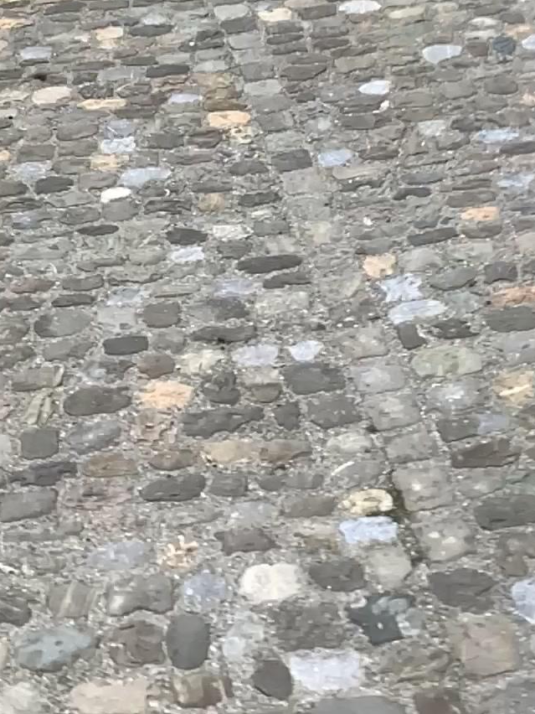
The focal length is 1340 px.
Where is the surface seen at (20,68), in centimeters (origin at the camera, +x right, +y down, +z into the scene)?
(-65, -75, 345)

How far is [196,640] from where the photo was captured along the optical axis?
6.07 ft

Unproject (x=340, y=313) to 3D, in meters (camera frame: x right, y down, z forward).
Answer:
(0.13, -0.08, 2.46)

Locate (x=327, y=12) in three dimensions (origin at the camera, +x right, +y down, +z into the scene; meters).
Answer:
(0.17, -0.94, 3.62)

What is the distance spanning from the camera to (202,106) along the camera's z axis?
3201 mm

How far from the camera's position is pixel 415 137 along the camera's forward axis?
3.00 meters

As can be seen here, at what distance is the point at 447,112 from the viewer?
3.08 m

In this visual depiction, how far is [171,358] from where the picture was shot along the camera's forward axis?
2.38 meters

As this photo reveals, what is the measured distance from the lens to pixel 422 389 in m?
2.27

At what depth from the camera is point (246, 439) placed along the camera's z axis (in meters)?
2.19

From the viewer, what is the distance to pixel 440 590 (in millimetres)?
1906

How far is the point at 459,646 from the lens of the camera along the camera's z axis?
182 centimetres
